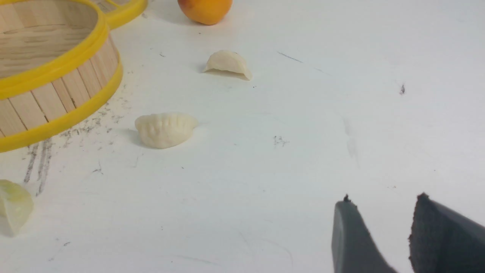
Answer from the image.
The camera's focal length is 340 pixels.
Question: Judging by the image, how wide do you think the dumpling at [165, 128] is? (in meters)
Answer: About 0.032 meters

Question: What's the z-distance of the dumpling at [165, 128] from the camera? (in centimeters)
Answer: About 31.0 centimeters

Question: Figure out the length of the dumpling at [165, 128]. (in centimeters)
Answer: About 5.0 centimeters

